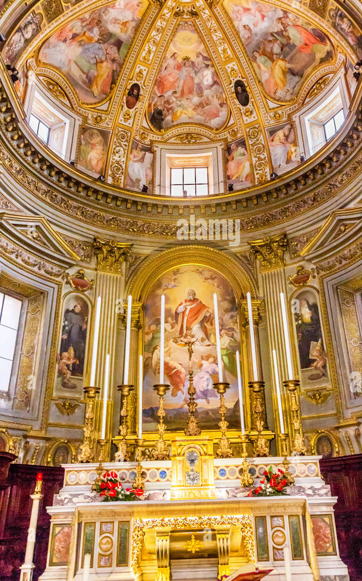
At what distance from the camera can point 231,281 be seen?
15371mm

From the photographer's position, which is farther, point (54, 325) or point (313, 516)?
point (54, 325)

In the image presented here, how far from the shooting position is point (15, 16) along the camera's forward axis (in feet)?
40.7

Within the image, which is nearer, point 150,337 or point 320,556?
point 320,556

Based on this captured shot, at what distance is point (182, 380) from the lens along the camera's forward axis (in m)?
14.4

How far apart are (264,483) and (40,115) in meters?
12.7

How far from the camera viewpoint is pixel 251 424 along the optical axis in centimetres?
1331

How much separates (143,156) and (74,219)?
421 cm

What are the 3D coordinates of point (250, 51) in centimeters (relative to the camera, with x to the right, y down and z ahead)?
(244, -845, 1677)

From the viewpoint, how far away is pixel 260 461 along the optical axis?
9282 mm

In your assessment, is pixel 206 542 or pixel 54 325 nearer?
pixel 206 542

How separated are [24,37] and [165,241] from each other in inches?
284

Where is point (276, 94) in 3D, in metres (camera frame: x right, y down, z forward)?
(3.39, -6.97, 16.86)

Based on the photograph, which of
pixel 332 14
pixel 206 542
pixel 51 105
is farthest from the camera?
pixel 51 105

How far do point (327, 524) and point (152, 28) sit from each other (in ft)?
51.4

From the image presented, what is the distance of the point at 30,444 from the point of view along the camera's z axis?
40.3 ft

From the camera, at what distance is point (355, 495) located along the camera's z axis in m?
10.8

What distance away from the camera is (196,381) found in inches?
564

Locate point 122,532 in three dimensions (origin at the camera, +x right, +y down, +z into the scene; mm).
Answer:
(-883, 3675, 7838)

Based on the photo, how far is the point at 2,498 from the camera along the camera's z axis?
35.0 feet

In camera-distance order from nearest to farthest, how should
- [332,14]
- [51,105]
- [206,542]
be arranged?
1. [206,542]
2. [332,14]
3. [51,105]

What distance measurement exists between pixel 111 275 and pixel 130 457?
5.30 meters

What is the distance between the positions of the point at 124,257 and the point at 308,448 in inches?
307
